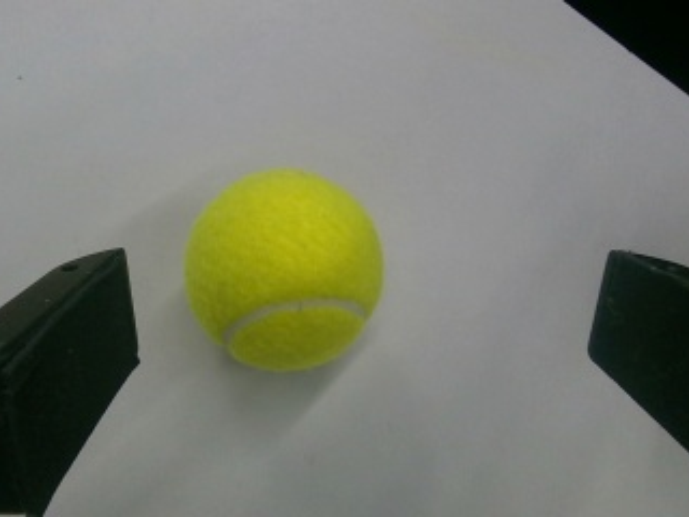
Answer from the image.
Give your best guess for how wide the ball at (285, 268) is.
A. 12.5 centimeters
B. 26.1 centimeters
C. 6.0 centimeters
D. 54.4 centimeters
C. 6.0 centimeters
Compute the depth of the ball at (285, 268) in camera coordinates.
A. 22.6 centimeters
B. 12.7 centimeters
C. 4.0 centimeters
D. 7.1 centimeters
B. 12.7 centimeters
